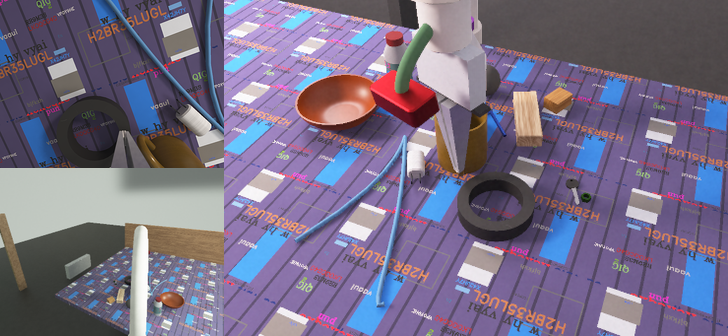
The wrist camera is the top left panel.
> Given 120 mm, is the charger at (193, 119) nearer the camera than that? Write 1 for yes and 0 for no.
0
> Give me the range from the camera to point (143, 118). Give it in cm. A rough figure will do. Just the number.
23
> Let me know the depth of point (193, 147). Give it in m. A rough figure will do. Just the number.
0.23
